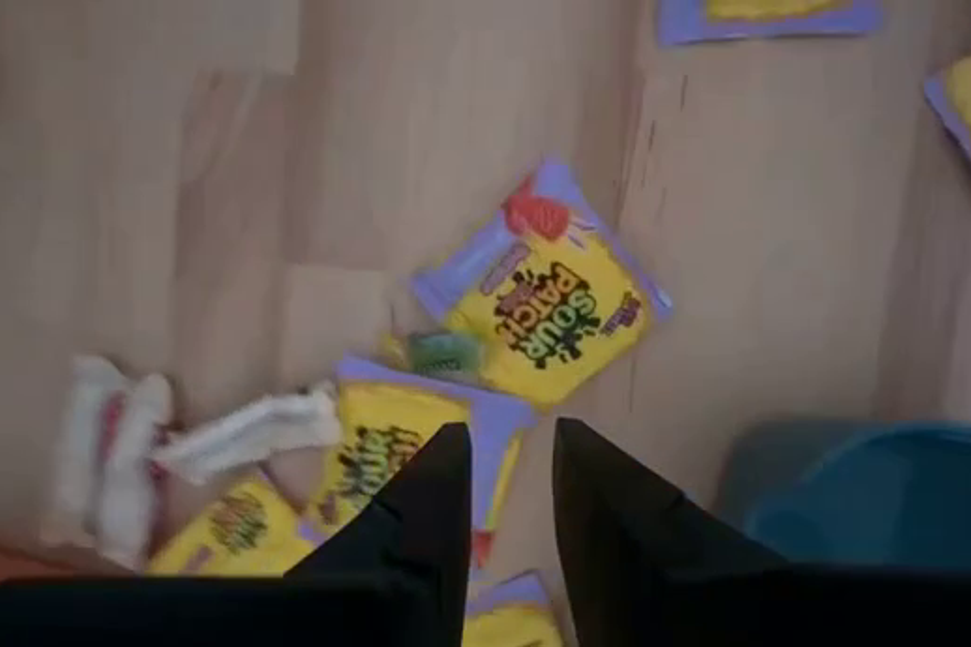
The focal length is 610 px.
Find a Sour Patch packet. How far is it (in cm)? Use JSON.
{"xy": [542, 289], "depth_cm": 24.0}
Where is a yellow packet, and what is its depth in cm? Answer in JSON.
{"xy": [242, 541], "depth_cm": 24.4}
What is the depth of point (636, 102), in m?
0.245
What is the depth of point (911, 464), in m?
0.244
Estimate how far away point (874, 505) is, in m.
0.246
